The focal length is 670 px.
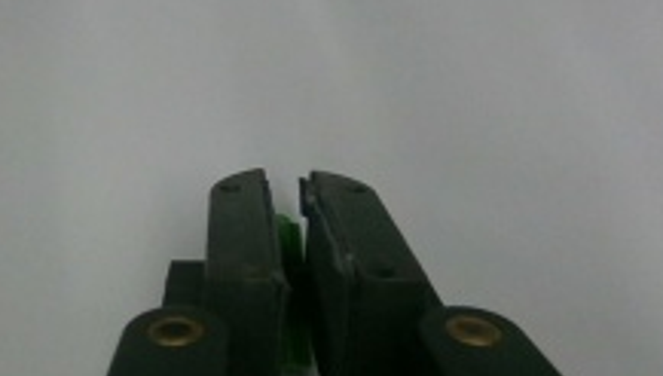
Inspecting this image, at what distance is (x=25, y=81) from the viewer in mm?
122

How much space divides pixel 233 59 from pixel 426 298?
0.229 feet

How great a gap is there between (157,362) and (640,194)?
0.09 metres

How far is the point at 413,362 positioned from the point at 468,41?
0.254 feet

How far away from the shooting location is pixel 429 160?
123 mm

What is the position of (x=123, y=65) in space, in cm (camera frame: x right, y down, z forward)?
(-4.0, -2.4, 12.5)

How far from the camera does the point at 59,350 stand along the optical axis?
104 mm

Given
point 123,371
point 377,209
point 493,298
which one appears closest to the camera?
point 123,371

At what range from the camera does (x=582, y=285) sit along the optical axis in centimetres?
11.7

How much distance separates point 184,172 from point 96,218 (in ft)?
0.06

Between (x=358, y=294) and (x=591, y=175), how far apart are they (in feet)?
0.22

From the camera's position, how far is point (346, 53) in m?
0.13

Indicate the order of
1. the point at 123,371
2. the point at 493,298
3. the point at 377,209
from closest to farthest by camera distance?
the point at 123,371 → the point at 377,209 → the point at 493,298

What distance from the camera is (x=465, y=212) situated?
12.0 centimetres

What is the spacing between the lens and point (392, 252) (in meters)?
0.08

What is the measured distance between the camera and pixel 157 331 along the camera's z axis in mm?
69

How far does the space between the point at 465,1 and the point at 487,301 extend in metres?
0.06

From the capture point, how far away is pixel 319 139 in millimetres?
123

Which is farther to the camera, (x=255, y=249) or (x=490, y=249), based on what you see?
(x=490, y=249)

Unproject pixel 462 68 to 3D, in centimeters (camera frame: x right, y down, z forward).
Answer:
(2.4, -2.3, 13.1)

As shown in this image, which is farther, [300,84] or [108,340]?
[300,84]

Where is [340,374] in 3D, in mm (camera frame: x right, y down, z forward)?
(1, 21, 78)

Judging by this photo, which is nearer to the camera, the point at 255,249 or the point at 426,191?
the point at 255,249
